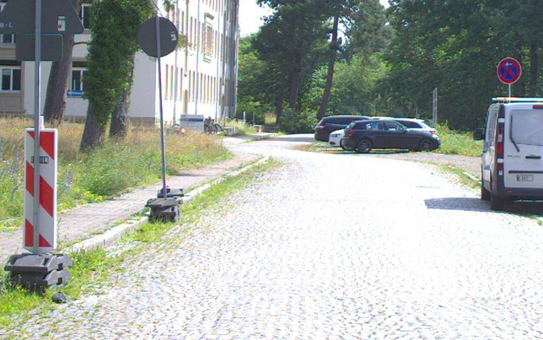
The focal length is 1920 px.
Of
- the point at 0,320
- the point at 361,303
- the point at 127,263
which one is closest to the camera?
the point at 0,320

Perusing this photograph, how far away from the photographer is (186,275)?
18595 millimetres

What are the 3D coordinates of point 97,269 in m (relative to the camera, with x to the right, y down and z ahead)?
(-1.69, 0.96, 18.86)

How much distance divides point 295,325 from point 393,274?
16.2 ft

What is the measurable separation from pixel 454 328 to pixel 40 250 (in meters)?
7.13

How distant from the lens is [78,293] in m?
16.3

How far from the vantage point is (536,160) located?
33.3 meters

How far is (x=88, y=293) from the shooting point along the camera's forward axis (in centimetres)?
1655

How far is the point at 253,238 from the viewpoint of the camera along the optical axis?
23.9m

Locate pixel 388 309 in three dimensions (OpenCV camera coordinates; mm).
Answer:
(926, 1106, 15250)

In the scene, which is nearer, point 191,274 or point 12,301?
point 12,301

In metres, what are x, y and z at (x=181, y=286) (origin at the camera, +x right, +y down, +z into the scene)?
(-0.81, 1.05, 17.47)

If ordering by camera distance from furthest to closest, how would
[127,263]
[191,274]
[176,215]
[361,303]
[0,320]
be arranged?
[176,215] > [127,263] > [191,274] > [361,303] > [0,320]

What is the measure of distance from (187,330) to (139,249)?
8147 mm

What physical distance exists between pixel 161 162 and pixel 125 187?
702 cm

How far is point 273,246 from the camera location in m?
22.6

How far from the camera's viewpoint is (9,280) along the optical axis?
1655 centimetres

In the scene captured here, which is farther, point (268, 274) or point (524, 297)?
point (268, 274)

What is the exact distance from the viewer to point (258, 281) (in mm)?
17966

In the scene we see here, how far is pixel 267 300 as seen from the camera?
16060 millimetres

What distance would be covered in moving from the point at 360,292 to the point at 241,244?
5.93m

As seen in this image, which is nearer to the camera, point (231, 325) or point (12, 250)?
point (231, 325)

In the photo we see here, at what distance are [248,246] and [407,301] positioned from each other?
6.72 m
